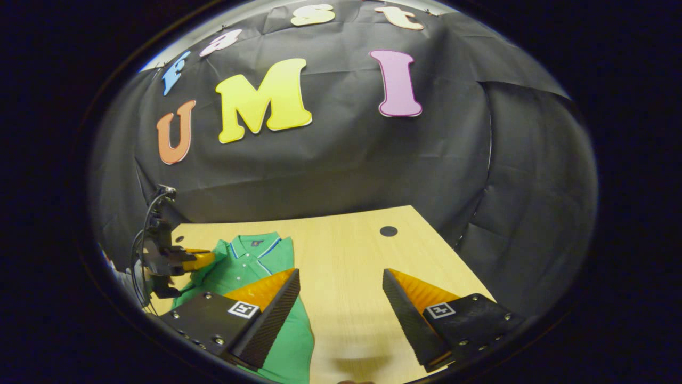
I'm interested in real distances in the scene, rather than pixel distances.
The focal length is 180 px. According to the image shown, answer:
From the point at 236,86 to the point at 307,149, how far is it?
0.415m

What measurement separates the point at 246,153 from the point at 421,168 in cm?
61.8

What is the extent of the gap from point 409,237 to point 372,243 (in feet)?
0.366

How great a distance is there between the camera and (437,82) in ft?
1.373

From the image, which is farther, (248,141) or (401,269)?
(248,141)

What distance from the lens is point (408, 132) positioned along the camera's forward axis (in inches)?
19.81

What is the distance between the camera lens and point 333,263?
1.277 feet

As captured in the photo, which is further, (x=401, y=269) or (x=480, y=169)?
(x=480, y=169)

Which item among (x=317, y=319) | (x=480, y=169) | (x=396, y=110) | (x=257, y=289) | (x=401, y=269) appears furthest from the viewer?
(x=480, y=169)

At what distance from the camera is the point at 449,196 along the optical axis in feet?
1.988

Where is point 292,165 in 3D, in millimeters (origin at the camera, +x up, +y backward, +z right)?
(116, -532, -162)

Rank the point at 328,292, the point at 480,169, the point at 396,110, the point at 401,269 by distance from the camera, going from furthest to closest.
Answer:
the point at 480,169 → the point at 396,110 → the point at 401,269 → the point at 328,292

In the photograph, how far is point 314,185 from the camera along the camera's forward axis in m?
0.570

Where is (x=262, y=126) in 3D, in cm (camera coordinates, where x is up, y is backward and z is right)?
(26.4, -47.9, -26.3)

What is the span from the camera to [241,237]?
0.501 m

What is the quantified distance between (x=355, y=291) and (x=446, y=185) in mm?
548

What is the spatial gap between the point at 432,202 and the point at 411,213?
0.137 meters

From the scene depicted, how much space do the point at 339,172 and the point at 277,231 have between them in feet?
1.003

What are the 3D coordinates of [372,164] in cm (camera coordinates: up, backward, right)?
(12.2, -55.0, 10.0)

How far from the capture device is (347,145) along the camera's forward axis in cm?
51.8

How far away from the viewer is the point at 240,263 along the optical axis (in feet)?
1.248

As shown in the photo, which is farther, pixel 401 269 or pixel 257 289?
pixel 401 269

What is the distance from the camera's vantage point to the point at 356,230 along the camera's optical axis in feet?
1.676
